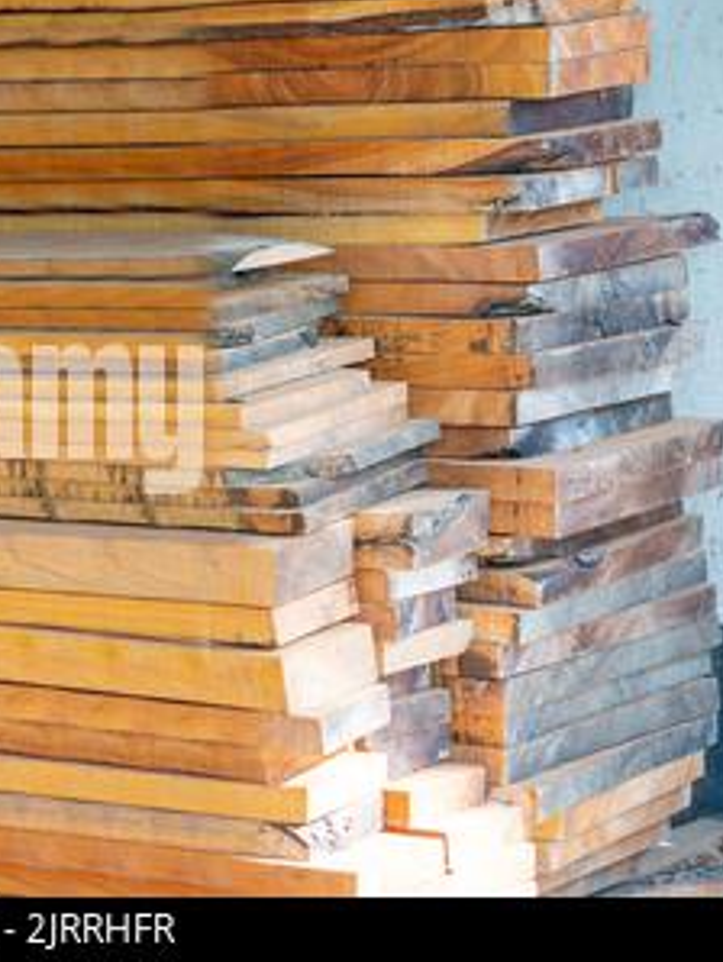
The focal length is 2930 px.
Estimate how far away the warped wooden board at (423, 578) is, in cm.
503.9
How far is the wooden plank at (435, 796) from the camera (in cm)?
514.6
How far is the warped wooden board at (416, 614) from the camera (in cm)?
506.2
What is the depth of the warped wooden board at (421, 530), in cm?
503.1
